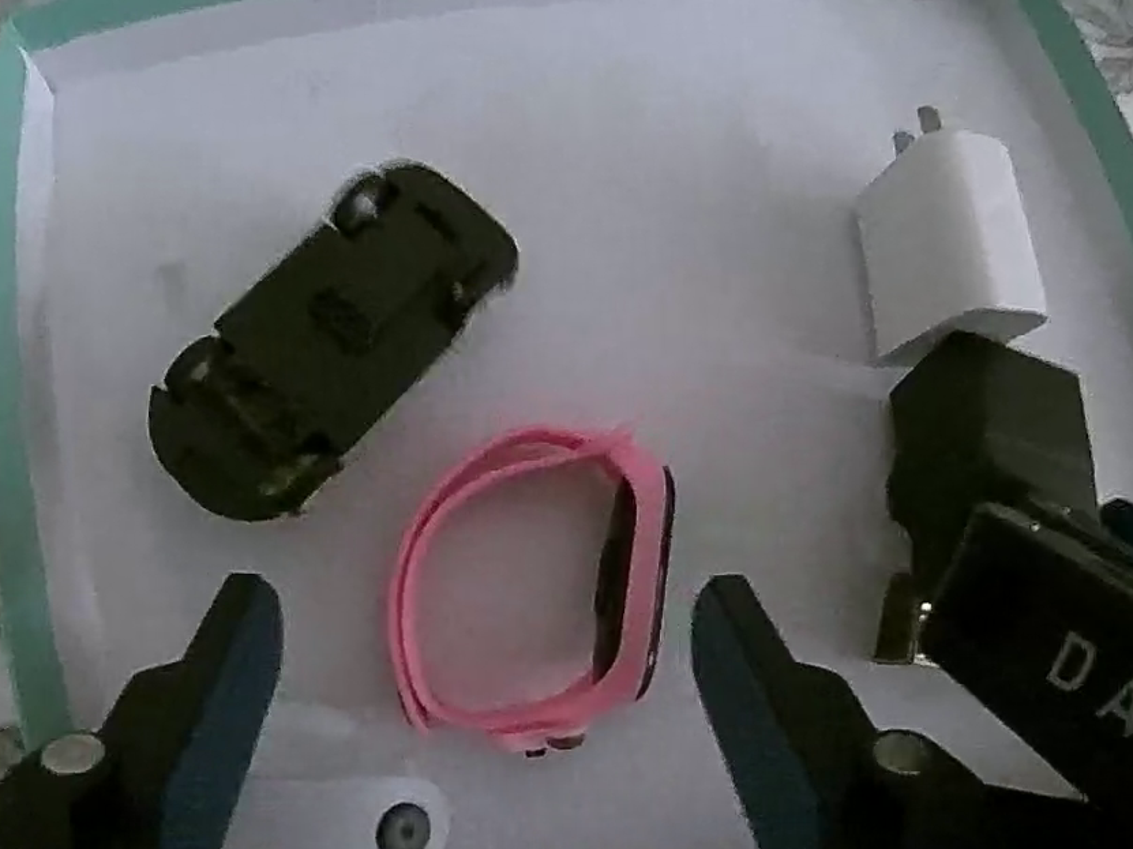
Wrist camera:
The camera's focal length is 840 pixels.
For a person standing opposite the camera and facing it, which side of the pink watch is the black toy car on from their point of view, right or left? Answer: right
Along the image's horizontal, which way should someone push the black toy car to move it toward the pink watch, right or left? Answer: right
